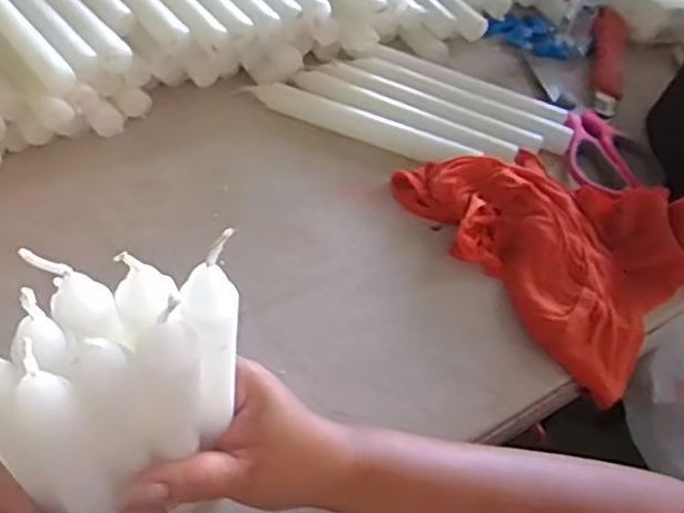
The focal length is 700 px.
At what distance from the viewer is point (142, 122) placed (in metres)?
0.558

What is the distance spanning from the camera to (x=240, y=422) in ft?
1.080

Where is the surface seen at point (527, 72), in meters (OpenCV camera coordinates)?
(0.172, -0.171, 0.686)

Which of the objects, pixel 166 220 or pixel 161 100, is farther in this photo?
pixel 161 100

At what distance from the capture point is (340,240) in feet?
1.730

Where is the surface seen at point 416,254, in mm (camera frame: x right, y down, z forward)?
(55, -1, 533)

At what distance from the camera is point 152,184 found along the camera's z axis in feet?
1.730

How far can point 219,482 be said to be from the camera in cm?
31.2

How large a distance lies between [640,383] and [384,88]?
0.326 meters

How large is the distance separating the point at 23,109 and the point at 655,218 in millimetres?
466

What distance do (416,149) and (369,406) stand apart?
23.4 centimetres

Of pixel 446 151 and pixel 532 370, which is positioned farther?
pixel 446 151

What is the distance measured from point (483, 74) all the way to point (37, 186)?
41.4 centimetres

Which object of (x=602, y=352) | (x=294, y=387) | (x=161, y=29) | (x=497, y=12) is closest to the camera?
(x=294, y=387)

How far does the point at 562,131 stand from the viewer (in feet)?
2.021

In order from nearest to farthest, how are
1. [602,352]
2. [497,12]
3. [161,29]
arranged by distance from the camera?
[602,352]
[161,29]
[497,12]

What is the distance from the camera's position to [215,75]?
576mm

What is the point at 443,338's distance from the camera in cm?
48.9

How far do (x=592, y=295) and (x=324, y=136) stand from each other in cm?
24.3

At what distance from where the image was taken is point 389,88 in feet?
2.027

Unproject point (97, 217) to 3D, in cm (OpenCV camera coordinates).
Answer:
(-18.1, -2.9, 50.9)

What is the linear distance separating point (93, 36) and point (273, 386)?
0.323m

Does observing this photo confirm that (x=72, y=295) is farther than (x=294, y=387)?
No
